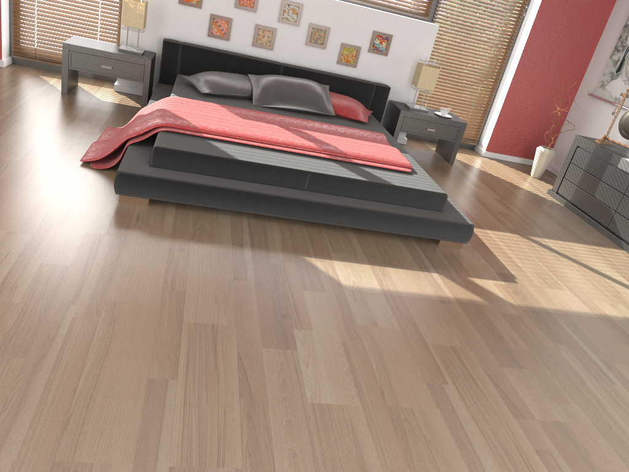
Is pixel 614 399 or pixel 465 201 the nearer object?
pixel 614 399

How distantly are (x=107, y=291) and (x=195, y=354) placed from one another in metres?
0.52

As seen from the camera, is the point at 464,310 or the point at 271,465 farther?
the point at 464,310

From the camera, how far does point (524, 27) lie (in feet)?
18.5

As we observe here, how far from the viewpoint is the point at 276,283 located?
8.70 ft

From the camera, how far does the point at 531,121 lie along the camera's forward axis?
5.99m

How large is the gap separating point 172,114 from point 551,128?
3.88m

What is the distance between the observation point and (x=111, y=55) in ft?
14.9

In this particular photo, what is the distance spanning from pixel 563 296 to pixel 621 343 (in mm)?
440

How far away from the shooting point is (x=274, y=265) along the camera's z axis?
2799mm

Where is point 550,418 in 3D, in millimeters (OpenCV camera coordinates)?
(949, 733, 2194)

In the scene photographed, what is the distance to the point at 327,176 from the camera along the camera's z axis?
3319mm

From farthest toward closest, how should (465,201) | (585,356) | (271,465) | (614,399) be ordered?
1. (465,201)
2. (585,356)
3. (614,399)
4. (271,465)

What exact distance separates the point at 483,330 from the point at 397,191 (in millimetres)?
1100

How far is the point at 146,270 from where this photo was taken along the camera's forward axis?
2489 millimetres

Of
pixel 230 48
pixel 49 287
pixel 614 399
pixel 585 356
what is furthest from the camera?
pixel 230 48

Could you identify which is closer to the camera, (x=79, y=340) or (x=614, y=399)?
(x=79, y=340)

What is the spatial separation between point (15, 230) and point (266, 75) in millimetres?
2673

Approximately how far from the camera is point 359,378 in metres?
2.15

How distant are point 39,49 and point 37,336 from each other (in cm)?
408

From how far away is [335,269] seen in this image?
2910 mm

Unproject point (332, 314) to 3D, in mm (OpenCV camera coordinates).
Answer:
(84, 361, 2514)

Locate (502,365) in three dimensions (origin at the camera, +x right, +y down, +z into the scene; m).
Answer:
(0.85, 0.58, 2.46)
